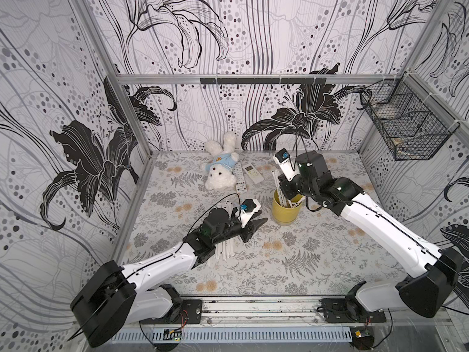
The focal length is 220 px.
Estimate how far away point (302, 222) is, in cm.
96.9
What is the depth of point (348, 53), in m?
0.882
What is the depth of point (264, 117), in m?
1.120
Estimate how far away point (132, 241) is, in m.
0.923
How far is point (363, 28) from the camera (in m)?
0.817
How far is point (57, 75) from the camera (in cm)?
66.0
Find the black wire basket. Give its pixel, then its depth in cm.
(410, 119), 90.7 cm
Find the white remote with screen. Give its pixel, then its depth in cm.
(251, 171), 113.4 cm
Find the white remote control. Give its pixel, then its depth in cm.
(239, 183), 108.0 cm
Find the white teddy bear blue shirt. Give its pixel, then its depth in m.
(221, 175), 1.022 m
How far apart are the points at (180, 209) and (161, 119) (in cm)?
45.6
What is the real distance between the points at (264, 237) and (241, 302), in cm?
25.2
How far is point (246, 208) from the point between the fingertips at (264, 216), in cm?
13.8
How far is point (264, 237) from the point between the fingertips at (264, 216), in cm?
20.4
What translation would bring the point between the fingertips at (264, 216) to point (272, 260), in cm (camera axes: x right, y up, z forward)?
3.8, -19.1, 10.5
